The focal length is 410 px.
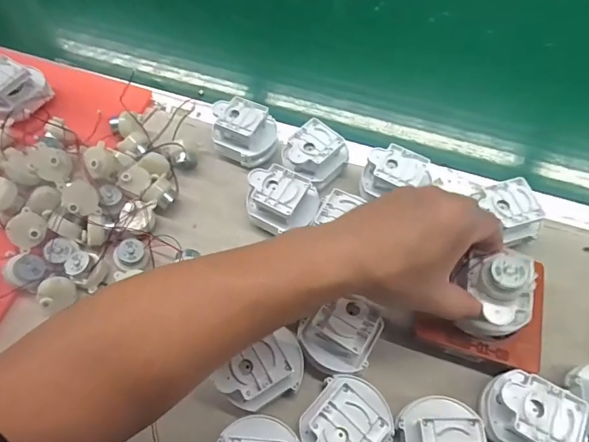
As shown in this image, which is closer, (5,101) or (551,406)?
(551,406)

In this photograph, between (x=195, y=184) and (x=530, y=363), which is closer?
(x=530, y=363)

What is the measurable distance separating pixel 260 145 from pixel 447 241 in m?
0.241

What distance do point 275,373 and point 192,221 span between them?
0.615 ft

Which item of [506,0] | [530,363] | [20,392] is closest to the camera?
[20,392]

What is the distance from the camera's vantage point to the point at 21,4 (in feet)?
3.421

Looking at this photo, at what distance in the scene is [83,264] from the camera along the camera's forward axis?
372 millimetres

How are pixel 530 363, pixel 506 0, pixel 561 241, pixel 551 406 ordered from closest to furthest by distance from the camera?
pixel 551 406
pixel 530 363
pixel 561 241
pixel 506 0

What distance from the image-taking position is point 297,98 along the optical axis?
1.634 ft

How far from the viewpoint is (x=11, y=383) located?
0.207 meters

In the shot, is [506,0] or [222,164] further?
[506,0]

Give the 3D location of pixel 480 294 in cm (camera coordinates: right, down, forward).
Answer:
(14.1, 5.6, 31.6)

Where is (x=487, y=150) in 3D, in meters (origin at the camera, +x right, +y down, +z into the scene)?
(0.225, -0.082, 0.485)

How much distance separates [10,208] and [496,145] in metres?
0.522

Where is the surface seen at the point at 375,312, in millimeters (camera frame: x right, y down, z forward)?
(67, 75, 338)

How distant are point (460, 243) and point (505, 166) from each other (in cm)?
26.1

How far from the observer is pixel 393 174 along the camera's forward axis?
15.53 inches

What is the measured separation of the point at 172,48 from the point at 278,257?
44.6cm

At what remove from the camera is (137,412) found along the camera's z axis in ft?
0.791

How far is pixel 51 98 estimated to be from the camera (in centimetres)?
48.5

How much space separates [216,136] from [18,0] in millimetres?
994

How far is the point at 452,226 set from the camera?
262mm

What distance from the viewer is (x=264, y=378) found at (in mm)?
311
